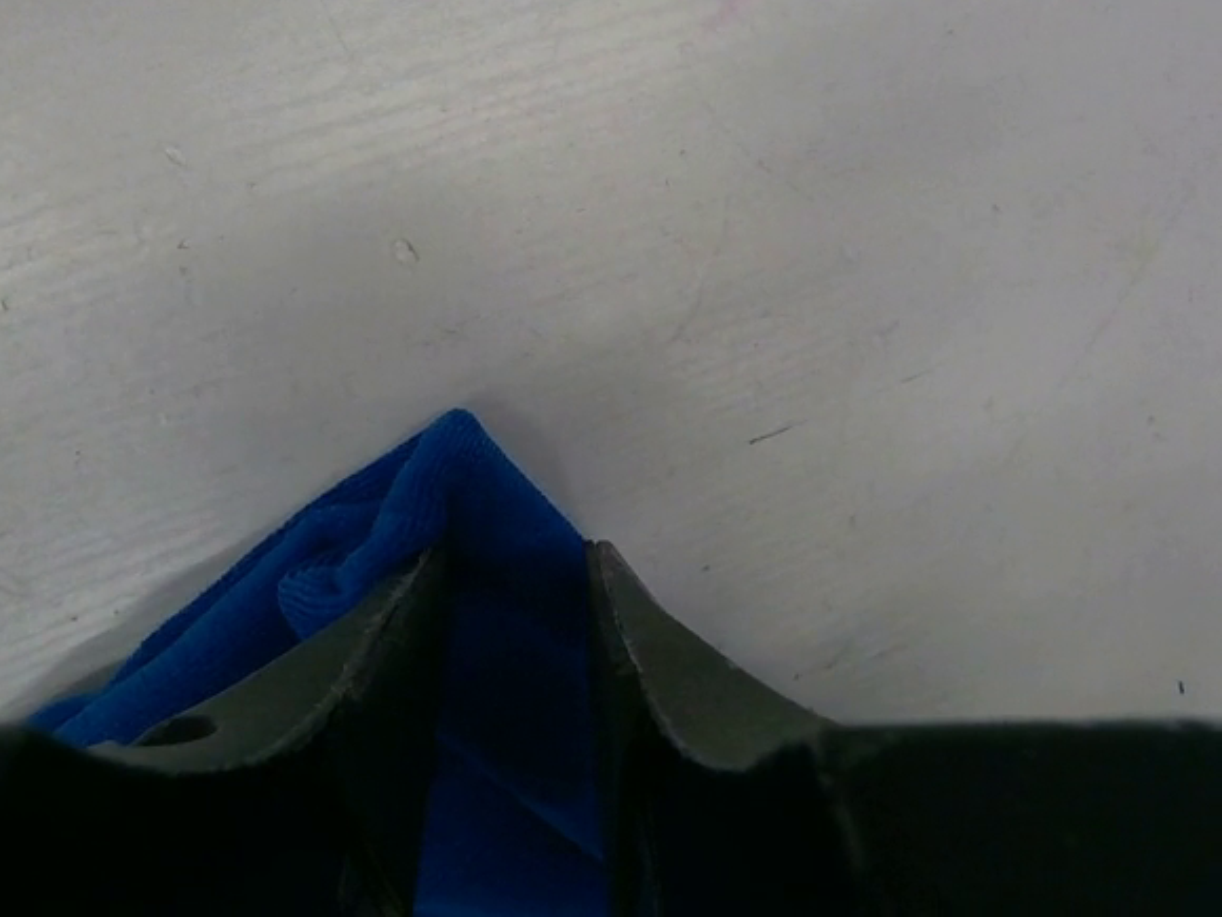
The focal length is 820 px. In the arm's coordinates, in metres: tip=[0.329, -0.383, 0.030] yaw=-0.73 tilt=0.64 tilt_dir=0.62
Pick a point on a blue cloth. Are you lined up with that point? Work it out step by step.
Blue cloth: pixel (513, 823)
Spot straight below the gripper: (511, 540)
Gap right in the image ~ 0.001 m
Gap up in the image ~ -0.067 m
Image right, in the arm's axes = (cos(yaw), sin(yaw)) = (cos(-0.73), sin(-0.73)) = (0.745, -0.667)
Image up, in the arm's axes = (-sin(yaw), cos(yaw)) = (0.667, 0.745)
Move = gap right * image right + gap up * image up = 0.001 * (0.745, -0.667) + (-0.067) * (0.667, 0.745) = (-0.044, -0.051) m
New position = tip + move = (0.329, -0.383) + (-0.044, -0.051) = (0.285, -0.434) m
Length of the move = sqrt((-0.044)**2 + (-0.051)**2) = 0.067 m
Lined up (within 0.02 m)? 0.067 >= 0.02, so no
